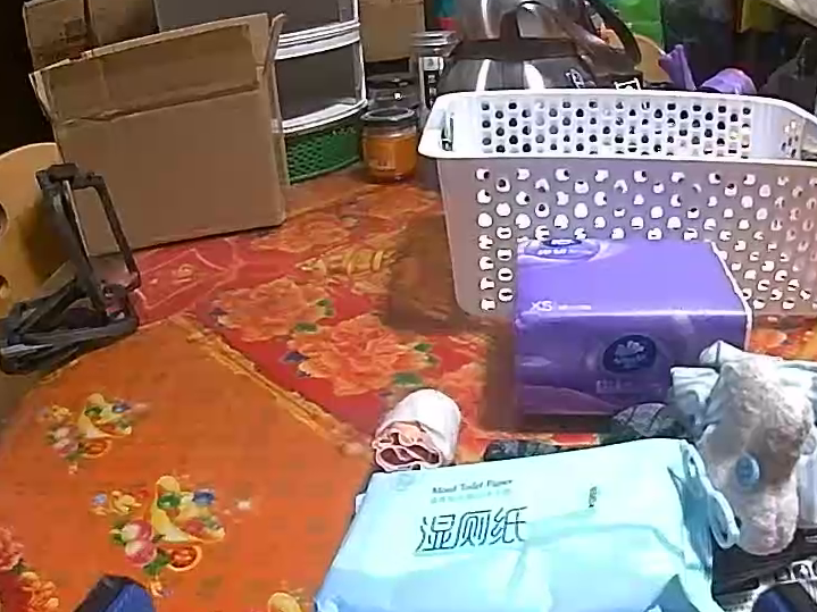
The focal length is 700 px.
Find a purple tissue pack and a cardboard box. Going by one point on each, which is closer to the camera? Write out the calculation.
Purple tissue pack: pixel (626, 329), depth ≈ 33.4 cm
Cardboard box: pixel (173, 137), depth ≈ 57.4 cm
Comparison: 33.4 < 57.4
Closer: purple tissue pack
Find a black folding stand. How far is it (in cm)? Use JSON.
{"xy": [78, 287], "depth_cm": 47.5}
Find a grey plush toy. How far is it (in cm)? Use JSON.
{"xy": [767, 444], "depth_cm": 20.4}
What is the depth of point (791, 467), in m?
0.21
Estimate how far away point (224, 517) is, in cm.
33.1
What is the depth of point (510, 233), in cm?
42.1
